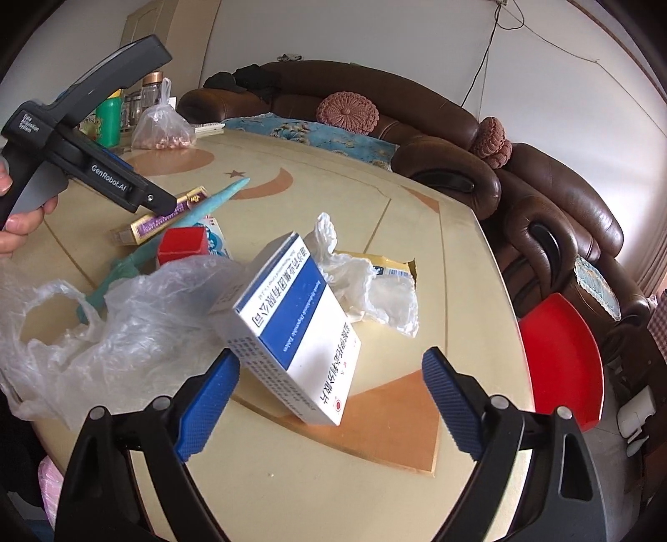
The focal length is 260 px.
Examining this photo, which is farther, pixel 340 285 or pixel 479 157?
pixel 479 157

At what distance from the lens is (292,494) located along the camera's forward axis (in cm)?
9.5

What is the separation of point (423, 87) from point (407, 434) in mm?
1835

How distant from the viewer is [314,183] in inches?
16.51

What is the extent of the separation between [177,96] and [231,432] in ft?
9.69

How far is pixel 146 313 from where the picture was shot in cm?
9.1

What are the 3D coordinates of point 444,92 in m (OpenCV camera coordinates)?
(0.807, -1.337, 1.309)

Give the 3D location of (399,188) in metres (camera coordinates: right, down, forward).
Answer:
(0.154, -0.205, 0.525)

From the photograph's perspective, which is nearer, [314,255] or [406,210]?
[314,255]

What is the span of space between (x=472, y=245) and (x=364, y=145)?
0.89 m

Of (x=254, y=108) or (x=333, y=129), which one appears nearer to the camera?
(x=333, y=129)

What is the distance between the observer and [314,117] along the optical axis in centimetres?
139.4

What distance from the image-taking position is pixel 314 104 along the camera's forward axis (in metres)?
1.41

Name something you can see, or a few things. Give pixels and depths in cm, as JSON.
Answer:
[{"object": "pill box", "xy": [292, 329], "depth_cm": 10.6}]

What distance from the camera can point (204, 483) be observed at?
87 mm

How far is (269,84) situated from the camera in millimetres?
1359

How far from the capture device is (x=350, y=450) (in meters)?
0.12

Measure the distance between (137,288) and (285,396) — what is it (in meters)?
0.09
